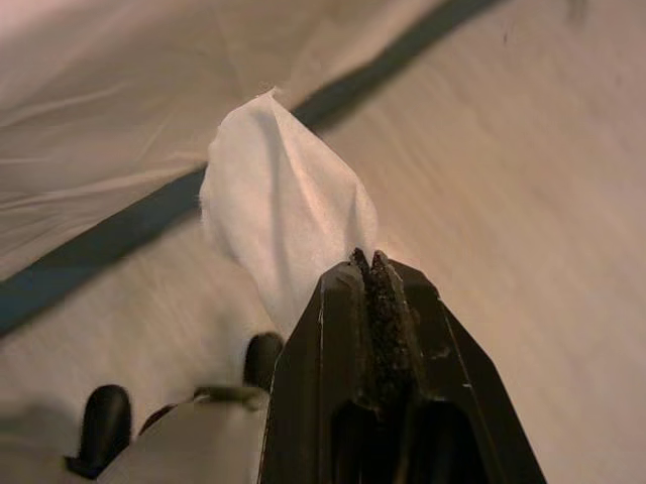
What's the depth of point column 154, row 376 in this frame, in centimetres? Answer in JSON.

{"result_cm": 64.3}

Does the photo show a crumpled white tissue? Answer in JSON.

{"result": true}

